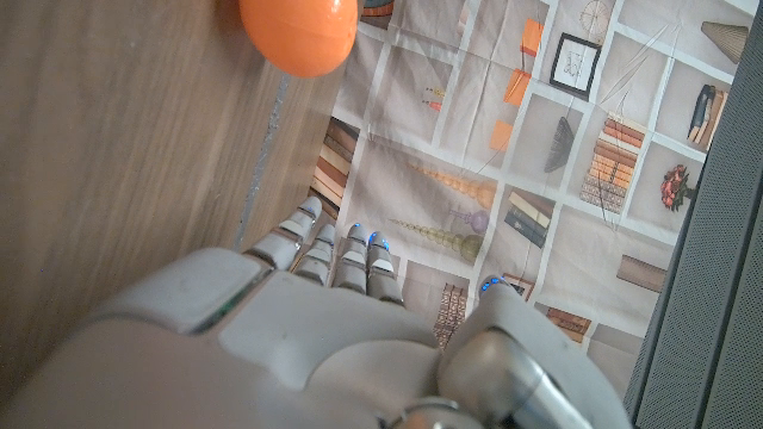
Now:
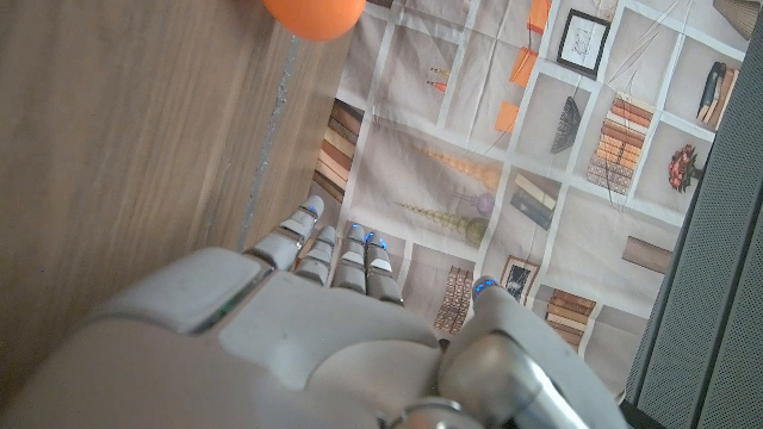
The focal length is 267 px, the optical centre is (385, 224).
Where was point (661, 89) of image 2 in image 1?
[652, 111]
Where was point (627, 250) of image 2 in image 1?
[622, 269]
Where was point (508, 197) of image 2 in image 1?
[502, 215]
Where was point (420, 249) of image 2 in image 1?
[414, 266]
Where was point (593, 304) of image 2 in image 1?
[588, 322]
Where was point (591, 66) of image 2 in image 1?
[583, 87]
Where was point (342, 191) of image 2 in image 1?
[337, 207]
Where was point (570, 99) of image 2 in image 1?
[563, 119]
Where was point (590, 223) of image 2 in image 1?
[584, 241]
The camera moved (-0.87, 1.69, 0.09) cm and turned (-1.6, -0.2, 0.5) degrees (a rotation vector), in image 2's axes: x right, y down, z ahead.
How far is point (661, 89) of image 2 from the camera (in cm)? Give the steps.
Match in image 1: (652, 111)
Lens distortion: small, but non-square pixels can throw off triangulation
Estimated depth ≈ 56.8 cm
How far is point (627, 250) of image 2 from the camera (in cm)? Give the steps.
Match in image 1: (622, 269)
Lens distortion: small
With the camera's turn undone = (622, 269) rotated by (1.6, 0.2, -0.5) degrees = (623, 259)
Parallax in y = 259 − 250 = 9 px, too small to triangulate
Estimated depth ≈ 59.4 cm
